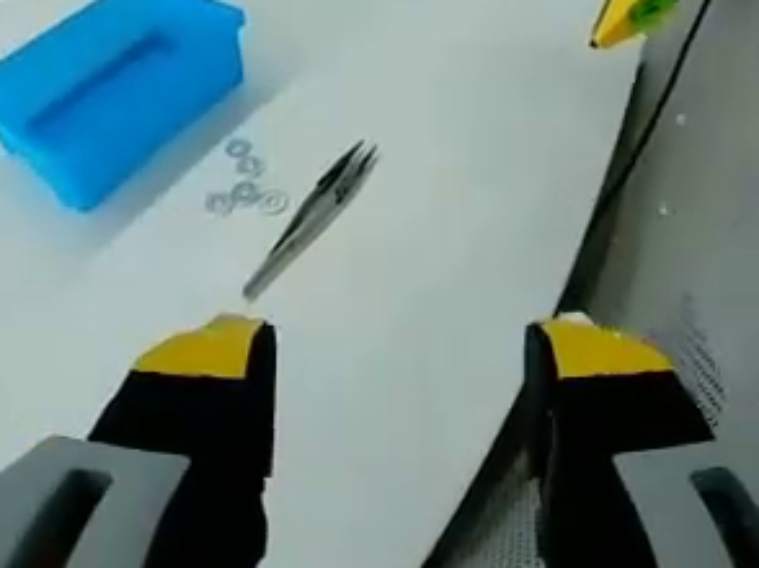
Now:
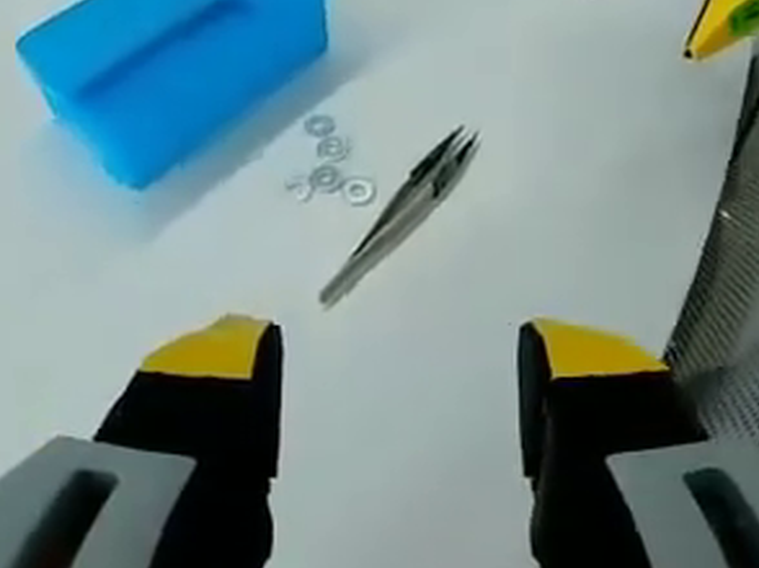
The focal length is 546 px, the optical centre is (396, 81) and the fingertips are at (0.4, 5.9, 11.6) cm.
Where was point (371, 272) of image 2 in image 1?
[285, 270]
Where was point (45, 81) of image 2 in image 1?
out of view
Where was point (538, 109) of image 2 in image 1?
[432, 122]
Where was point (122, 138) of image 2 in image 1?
[69, 167]
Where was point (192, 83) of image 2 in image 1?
[125, 117]
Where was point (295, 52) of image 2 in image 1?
[214, 84]
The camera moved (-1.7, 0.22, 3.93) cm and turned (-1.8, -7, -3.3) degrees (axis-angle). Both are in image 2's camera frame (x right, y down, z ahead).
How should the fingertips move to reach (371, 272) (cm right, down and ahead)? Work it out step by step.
Same point in image 1: (285, 270)
Lens distortion: too large to triangulate
Depth ≈ 22.1 cm
Right of the camera ≈ -1.1 cm
Down from the camera ≈ 8.1 cm
Offset = (right, down, depth) - fingertips = (-1.1, 8.1, 22.1) - (0.4, 5.9, 11.6) = (-1.5, 2.2, 10.5) cm
Between the fingers? no
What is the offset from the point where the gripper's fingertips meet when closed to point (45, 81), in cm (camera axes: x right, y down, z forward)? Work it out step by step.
Same point in image 1: out of view, so can't triangulate
Depth ≈ 24.0 cm
Right of the camera ≈ -18.2 cm
Down from the camera ≈ 0.0 cm
Offset = (right, down, depth) - fingertips = (-18.2, 0.0, 24.0) - (0.4, 5.9, 11.6) = (-18.6, -5.9, 12.4) cm
Between the fingers? no
